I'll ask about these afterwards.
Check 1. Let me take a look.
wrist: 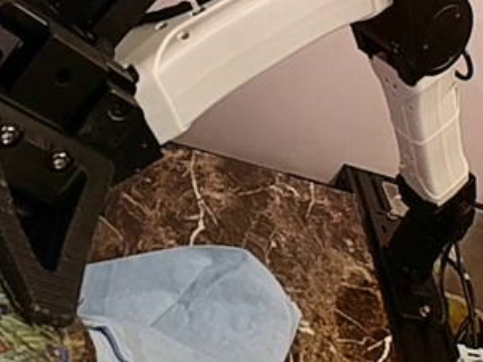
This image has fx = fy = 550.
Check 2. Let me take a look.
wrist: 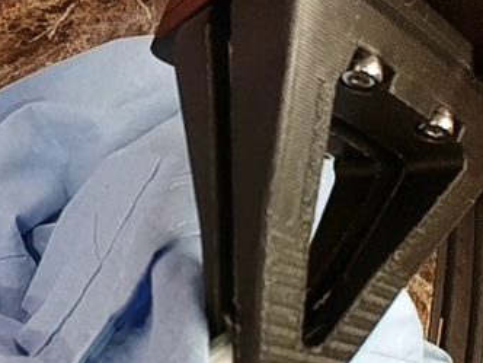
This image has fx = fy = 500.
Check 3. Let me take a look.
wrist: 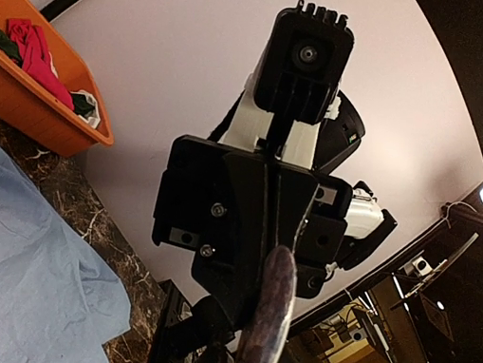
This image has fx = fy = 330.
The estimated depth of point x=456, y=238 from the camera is 75.2 cm.
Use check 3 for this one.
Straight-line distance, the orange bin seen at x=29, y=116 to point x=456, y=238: 101.2 cm.
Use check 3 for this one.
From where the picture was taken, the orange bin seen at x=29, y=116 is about 42.8 cm away.
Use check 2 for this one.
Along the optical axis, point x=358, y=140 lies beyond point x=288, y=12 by 3.7 cm.
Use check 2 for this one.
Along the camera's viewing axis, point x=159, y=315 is 9.6 cm out.
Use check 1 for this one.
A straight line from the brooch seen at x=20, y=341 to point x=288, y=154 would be 73.0 cm long.
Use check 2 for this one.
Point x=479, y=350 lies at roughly 35.0 cm from the camera.
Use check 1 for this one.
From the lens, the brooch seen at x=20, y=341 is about 12.1 cm away.
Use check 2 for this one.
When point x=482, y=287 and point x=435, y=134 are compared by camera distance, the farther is point x=482, y=287.
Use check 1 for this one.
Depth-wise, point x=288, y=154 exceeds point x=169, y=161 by 15.1 cm.
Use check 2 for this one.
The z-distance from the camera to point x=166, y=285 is 10.0 cm.
